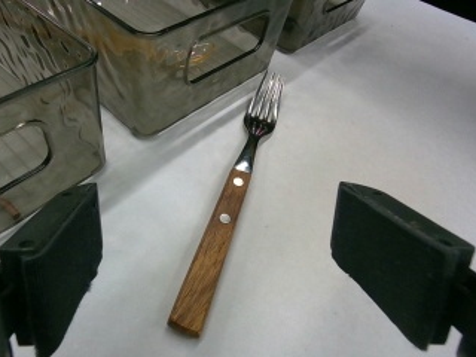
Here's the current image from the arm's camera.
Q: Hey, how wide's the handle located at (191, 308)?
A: 0.015m
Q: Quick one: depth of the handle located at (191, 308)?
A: 0.148m
